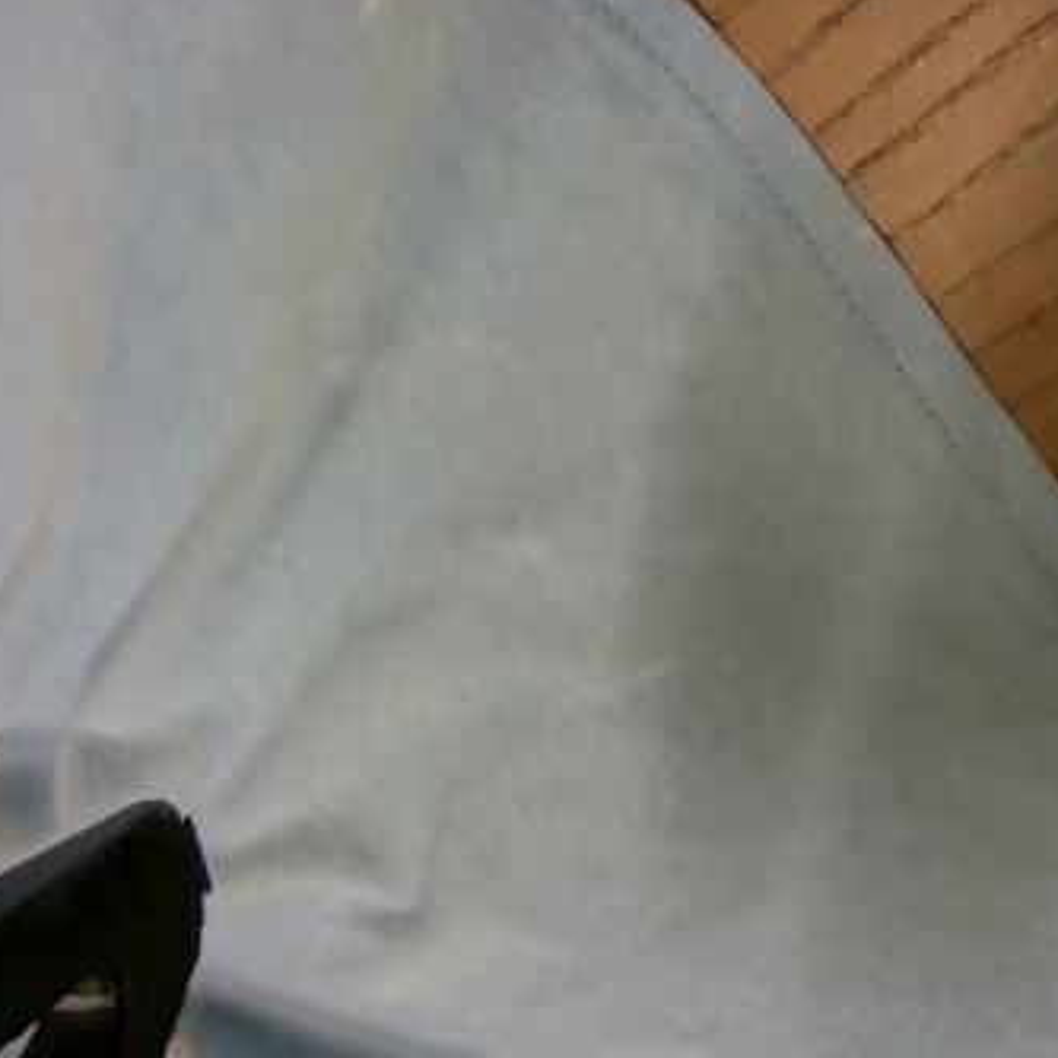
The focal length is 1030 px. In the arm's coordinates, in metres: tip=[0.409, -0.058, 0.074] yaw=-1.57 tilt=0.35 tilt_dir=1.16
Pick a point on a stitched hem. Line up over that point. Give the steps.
Stitched hem: at (945, 427)
Spot straight below the gripper: (842, 559)
Offset right in the image ≈ 0.014 m
Offset up in the image ≈ 0.023 m
Image right, in the arm's axes = (cos(yaw), sin(yaw)) = (cos(-1.57), sin(-1.57)) = (0.001, -1.000)
Image up, in the arm's axes = (-sin(yaw), cos(yaw)) = (1.000, 0.001)
Move = offset right × image right + offset up × image up = 0.014 × (0.001, -1.000) + 0.023 × (1.000, 0.001) = (0.023, -0.014) m
Goal = tip + move = (0.409, -0.058) + (0.023, -0.014) = (0.432, -0.072) m
Distance to move = √(0.023² + (-0.014)²) = 0.027 m
Lined up already (within 0.02 m)? 0.027 ≥ 0.02, so no
